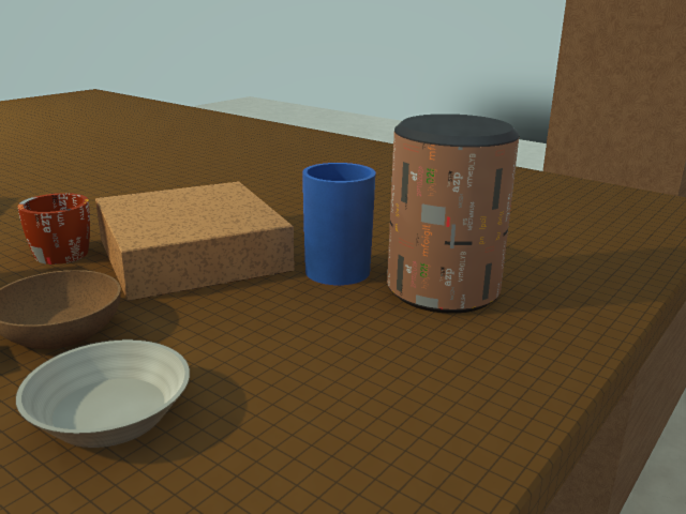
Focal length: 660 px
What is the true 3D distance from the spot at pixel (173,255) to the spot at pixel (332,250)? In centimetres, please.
Approximately 10.2 cm.
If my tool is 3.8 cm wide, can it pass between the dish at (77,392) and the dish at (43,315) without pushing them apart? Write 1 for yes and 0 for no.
0
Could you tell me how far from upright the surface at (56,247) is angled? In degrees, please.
Approximately 10 degrees.
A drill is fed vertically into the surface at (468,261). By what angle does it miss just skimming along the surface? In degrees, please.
Approximately 0 degrees.
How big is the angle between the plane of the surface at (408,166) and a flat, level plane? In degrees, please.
Approximately 90 degrees.
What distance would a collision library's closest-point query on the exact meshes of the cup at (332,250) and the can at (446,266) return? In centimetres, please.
Approximately 1.4 cm.
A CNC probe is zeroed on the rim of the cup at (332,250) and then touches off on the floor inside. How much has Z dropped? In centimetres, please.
Approximately 6.9 cm.
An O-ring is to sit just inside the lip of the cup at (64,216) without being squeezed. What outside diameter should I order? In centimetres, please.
Approximately 4.0 cm.
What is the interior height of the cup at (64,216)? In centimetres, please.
Approximately 3.8 cm.
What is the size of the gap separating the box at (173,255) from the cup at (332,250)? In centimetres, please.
Approximately 0.7 cm.
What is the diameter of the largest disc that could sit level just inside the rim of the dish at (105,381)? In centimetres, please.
Approximately 7.1 cm.
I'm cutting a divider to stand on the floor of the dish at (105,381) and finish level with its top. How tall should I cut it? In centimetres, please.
Approximately 1.5 cm.
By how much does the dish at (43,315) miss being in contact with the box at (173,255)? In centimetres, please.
Approximately 1.0 cm.
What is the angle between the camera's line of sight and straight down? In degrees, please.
Approximately 67 degrees.
